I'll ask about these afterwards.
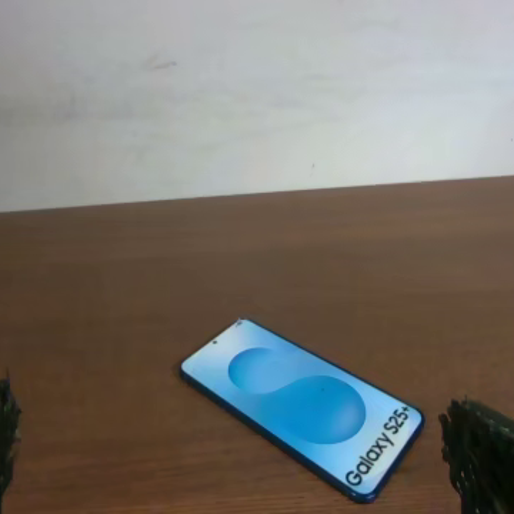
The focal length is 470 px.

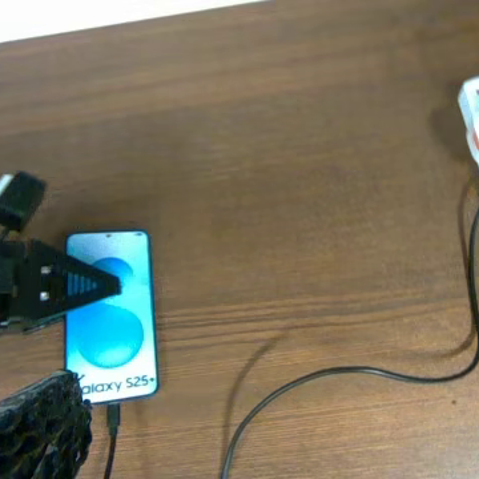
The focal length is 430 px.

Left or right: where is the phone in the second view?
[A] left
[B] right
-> A
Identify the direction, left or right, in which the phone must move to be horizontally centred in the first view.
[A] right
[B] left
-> B
